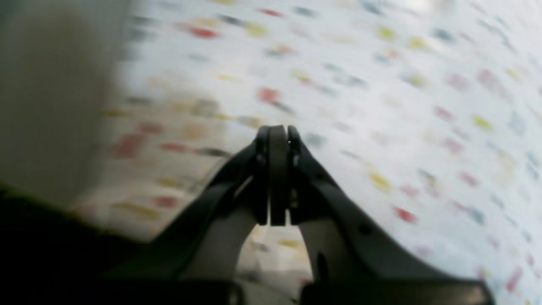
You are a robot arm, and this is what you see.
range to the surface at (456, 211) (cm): 17.3
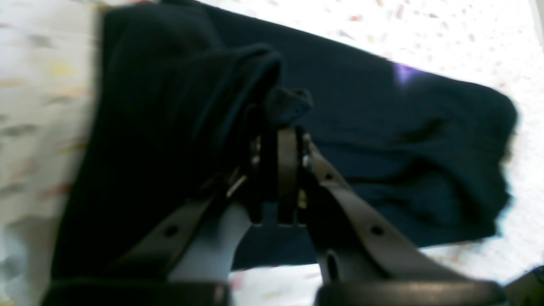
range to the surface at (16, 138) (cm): 14.4
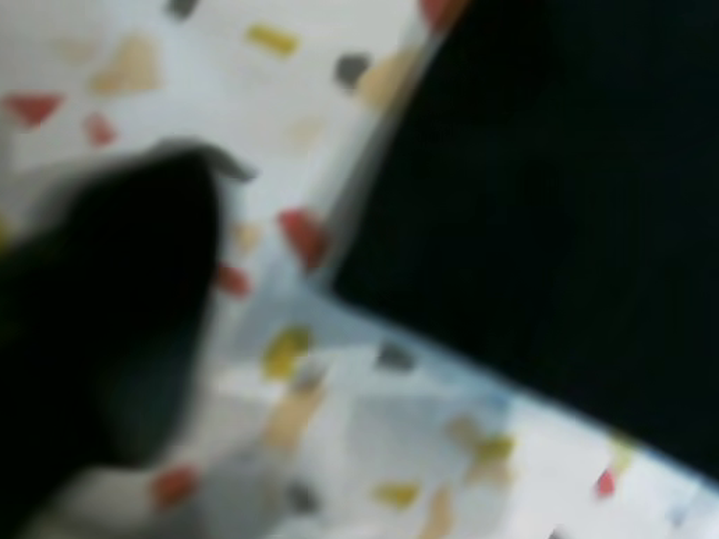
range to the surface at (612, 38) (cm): 14.7
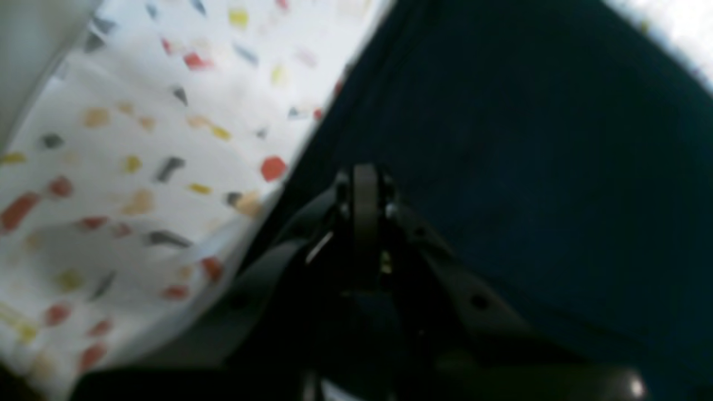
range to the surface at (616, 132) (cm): 20.4
